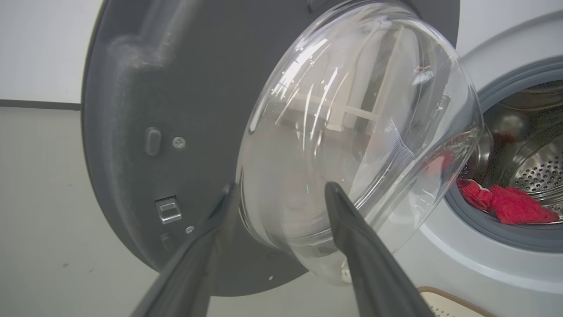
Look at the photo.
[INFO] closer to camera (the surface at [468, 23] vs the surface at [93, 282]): the surface at [468, 23]
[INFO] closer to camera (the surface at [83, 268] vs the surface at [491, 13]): the surface at [491, 13]
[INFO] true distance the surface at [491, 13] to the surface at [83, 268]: 95.7cm
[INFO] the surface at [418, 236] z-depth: 49.5cm
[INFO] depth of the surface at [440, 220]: 46.5cm
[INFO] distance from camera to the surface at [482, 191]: 43.5cm
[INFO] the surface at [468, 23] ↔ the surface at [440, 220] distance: 38.7cm
